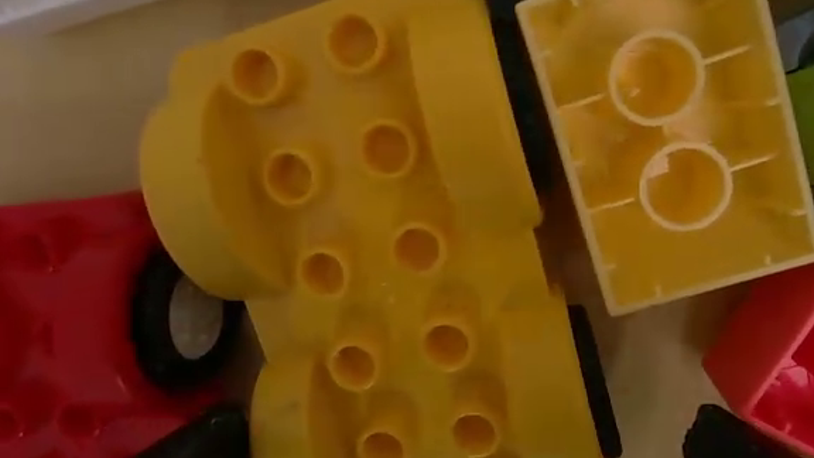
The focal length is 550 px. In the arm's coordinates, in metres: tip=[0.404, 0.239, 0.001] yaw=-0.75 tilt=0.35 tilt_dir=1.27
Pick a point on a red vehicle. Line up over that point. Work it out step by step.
Red vehicle: at (64, 369)
Spot straight below the gripper: (467, 434)
Gap right in the image ~ -0.067 m
Gap up in the image ~ 0.012 m
Image right, in the arm's axes = (cos(yaw), sin(yaw)) = (cos(-0.75), sin(-0.75)) = (0.732, -0.682)
Image up, in the arm's axes = (-sin(yaw), cos(yaw)) = (0.682, 0.732)
Move = gap right * image right + gap up * image up = -0.067 * (0.732, -0.682) + 0.012 * (0.682, 0.732) = (-0.041, 0.054) m
New position = tip + move = (0.404, 0.239) + (-0.041, 0.054) = (0.363, 0.293) m
Distance to move = sqrt((-0.041)**2 + 0.054**2) = 0.068 m
Already lined up (within 0.02 m)? 0.068 >= 0.02, so no
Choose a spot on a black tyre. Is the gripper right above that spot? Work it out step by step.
Black tyre: at (183, 321)
Spot straight below the gripper: (467, 434)
Gap right in the image ~ -0.053 m
Gap up in the image ~ 0.017 m
Image right, in the arm's axes = (cos(yaw), sin(yaw)) = (cos(-0.75), sin(-0.75)) = (0.732, -0.682)
Image up, in the arm's axes = (-sin(yaw), cos(yaw)) = (0.682, 0.732)
Move = gap right * image right + gap up * image up = -0.053 * (0.732, -0.682) + 0.017 * (0.682, 0.732) = (-0.027, 0.049) m
New position = tip + move = (0.404, 0.239) + (-0.027, 0.049) = (0.377, 0.288) m
Distance to move = sqrt((-0.027)**2 + 0.049**2) = 0.056 m
Lined up (within 0.02 m)? 0.056 >= 0.02, so no
